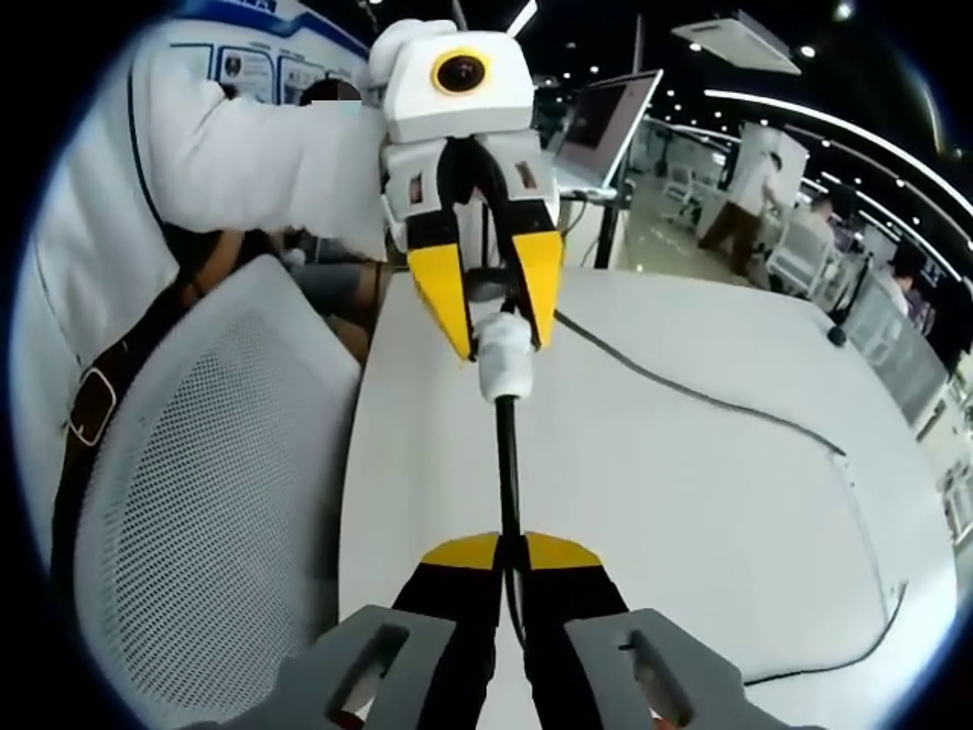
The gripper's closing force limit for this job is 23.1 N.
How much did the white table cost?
Can't tell from the photo.
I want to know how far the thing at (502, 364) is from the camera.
The camera is 11 centimetres from the thing at (502, 364).
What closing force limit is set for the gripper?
23.1 N
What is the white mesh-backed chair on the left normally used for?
Sitting on.
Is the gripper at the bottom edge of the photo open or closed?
The gripper's yellow-tipped jaws are closed, with their tips together around a black cable.
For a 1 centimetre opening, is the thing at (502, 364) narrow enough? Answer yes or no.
No.
